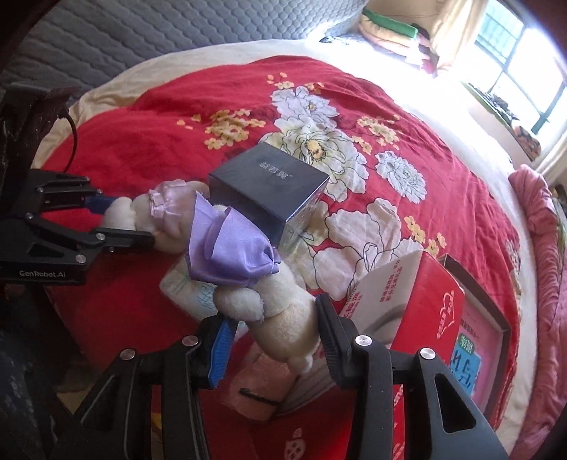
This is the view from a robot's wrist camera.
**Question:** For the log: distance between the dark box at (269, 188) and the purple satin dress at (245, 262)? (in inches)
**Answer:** They're about 3.4 inches apart.

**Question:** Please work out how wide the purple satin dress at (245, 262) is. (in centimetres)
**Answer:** Looks like 3.8 centimetres.

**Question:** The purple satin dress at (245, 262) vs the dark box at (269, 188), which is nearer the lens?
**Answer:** That would be the purple satin dress.

